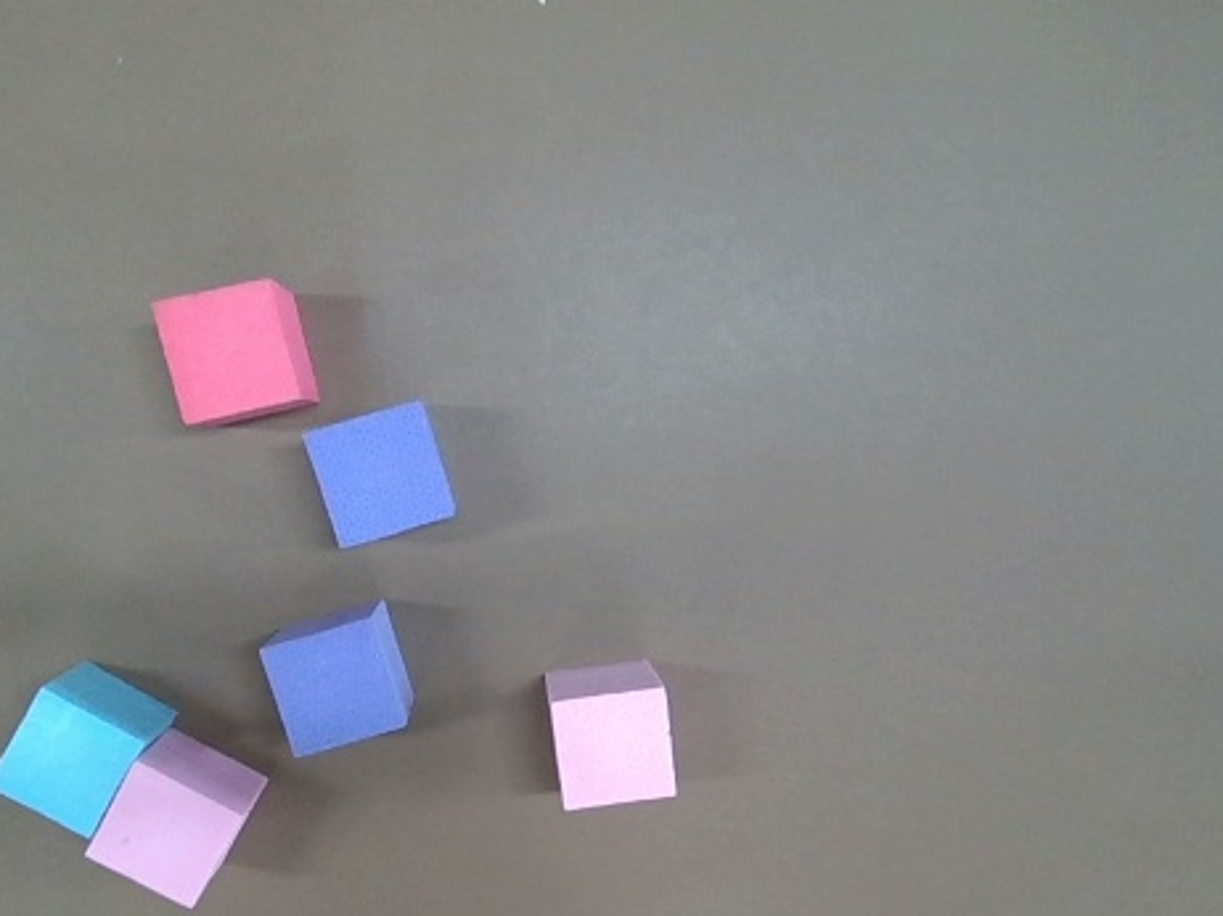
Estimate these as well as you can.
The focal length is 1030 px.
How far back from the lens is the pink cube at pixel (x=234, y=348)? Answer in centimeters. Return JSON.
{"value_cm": 49.7}
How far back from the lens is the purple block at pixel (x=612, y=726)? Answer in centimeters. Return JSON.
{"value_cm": 53.4}
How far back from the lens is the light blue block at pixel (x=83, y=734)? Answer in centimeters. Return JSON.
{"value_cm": 52.3}
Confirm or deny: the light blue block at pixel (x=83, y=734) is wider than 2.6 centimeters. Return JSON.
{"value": true}
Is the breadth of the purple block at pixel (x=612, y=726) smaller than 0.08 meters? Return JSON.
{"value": true}
